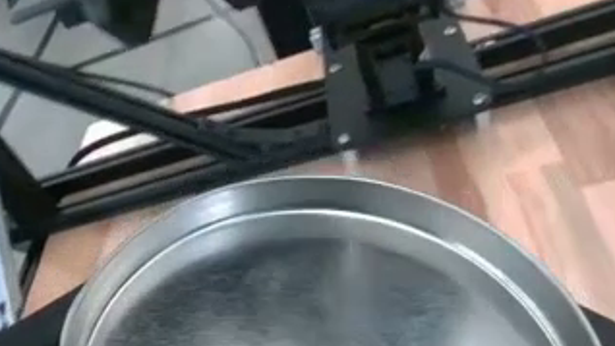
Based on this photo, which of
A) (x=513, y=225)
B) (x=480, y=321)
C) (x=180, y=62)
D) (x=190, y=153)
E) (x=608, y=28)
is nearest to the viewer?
(x=480, y=321)

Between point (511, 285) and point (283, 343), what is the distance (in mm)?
36

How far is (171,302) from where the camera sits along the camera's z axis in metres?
0.09

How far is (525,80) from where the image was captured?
51.4 centimetres

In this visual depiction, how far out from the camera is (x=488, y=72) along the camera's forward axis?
53.9 centimetres

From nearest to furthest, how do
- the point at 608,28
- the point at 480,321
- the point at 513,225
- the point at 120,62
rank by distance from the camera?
the point at 480,321, the point at 513,225, the point at 608,28, the point at 120,62

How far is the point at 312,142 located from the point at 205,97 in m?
0.20

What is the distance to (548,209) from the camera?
432mm

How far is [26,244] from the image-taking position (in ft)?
1.95

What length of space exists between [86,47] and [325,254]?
10.747 ft

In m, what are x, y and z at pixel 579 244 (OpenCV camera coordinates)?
(0.165, 0.045, 0.404)

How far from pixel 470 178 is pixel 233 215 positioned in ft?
1.29

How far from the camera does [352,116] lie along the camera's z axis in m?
0.53

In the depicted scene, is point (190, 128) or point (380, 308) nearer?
point (380, 308)

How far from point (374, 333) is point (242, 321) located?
0.02 m

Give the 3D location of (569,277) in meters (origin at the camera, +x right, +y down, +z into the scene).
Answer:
(0.154, 0.063, 0.390)

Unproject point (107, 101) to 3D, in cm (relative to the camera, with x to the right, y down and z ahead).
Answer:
(-16.6, -5.9, 51.0)

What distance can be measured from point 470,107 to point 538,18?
0.14 meters

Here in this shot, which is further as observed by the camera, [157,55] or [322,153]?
[157,55]

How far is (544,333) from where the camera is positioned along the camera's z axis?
0.09 m

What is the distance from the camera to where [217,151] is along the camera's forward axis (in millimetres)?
542

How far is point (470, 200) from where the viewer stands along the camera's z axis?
0.46 metres

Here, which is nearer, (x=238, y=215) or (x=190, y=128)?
(x=238, y=215)
